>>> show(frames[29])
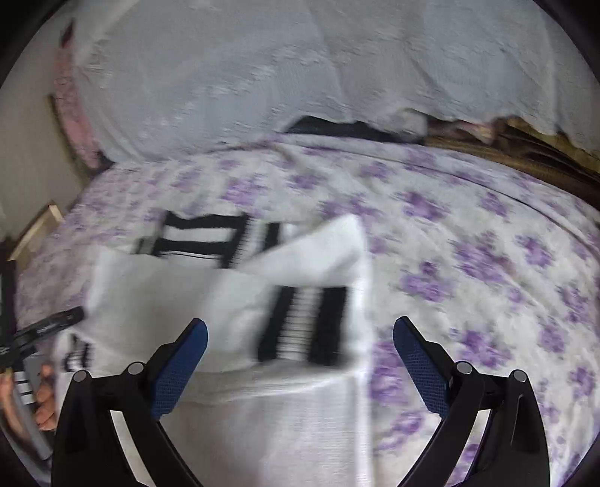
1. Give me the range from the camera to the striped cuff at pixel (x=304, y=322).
around 16.5 centimeters
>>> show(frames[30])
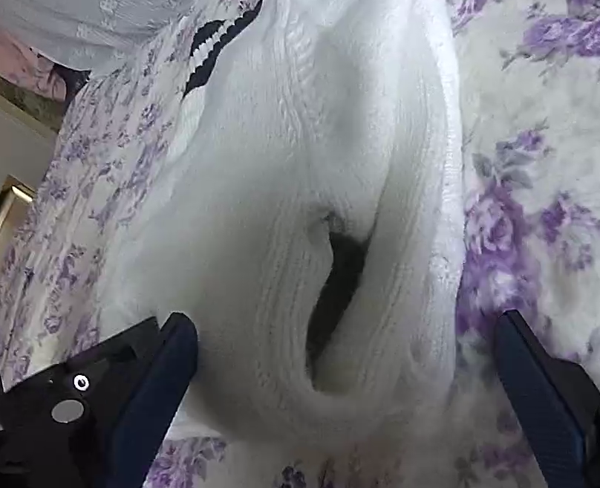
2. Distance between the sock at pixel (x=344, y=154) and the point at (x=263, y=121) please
around 4.8 centimeters
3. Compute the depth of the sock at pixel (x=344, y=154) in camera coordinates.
around 13.4 centimeters
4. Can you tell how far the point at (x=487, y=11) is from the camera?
around 15.7 centimeters
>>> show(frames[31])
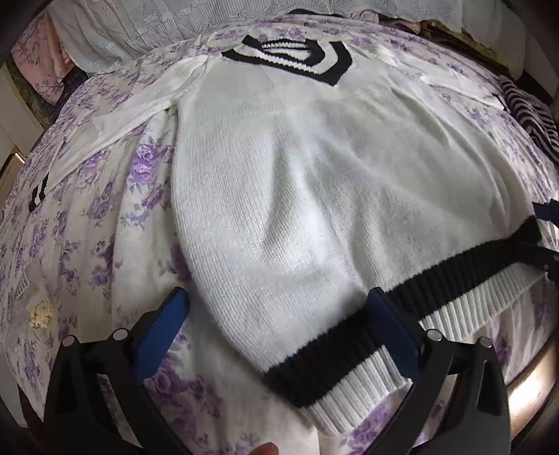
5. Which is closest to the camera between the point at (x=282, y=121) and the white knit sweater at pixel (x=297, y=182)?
the white knit sweater at pixel (x=297, y=182)
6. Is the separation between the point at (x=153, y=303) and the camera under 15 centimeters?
yes
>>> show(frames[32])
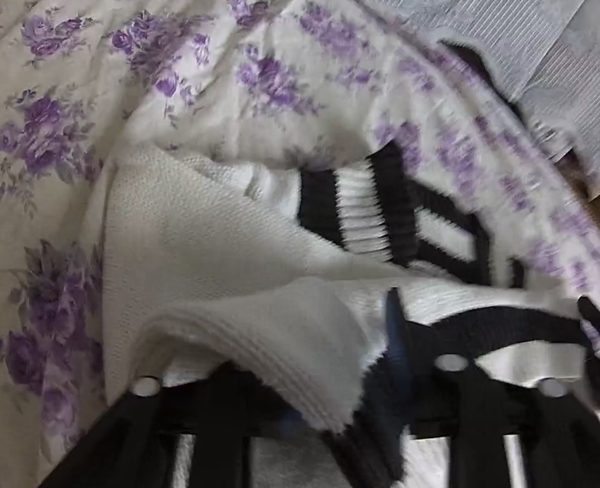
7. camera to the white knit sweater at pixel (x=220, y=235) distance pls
around 12.5 centimeters
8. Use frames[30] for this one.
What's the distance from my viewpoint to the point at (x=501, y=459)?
around 9.1 centimeters
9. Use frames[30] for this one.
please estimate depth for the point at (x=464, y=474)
around 9.6 centimeters
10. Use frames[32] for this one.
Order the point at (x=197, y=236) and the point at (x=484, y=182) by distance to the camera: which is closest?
the point at (x=197, y=236)
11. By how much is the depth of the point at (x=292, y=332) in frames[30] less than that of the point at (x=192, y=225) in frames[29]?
16.6 centimeters
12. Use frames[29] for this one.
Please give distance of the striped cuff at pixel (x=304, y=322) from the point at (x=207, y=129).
around 57.2 centimeters
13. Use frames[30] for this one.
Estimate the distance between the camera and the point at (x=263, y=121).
around 16.8 centimeters
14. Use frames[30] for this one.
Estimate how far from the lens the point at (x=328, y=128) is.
around 14.3 centimeters
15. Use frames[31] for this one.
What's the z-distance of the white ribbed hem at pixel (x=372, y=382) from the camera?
around 7.8 centimeters
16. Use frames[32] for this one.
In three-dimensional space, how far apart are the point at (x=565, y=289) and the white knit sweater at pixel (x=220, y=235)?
around 37.8 centimeters
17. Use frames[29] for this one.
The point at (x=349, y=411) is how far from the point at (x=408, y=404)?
around 4.0 centimeters
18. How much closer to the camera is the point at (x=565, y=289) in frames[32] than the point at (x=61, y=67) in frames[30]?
90.8 centimeters
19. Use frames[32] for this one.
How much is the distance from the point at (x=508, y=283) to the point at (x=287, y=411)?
around 24.3 centimeters
